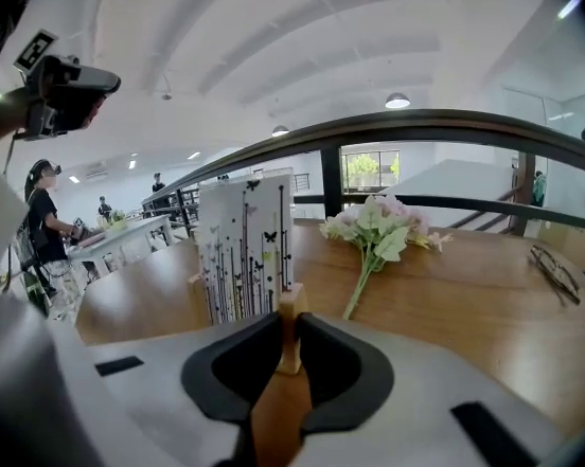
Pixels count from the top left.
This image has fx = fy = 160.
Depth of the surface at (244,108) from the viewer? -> The camera is 4.3 metres from the surface at (244,108).
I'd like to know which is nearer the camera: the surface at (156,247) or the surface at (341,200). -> Looks like the surface at (341,200).
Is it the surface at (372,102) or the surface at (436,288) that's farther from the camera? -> My answer is the surface at (372,102).
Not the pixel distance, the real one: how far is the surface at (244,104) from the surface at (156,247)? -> Somewhere around 4.7 metres.
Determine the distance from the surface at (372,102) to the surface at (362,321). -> Around 6.2 metres, point to point.
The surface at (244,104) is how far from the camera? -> It's 4.1 metres away.
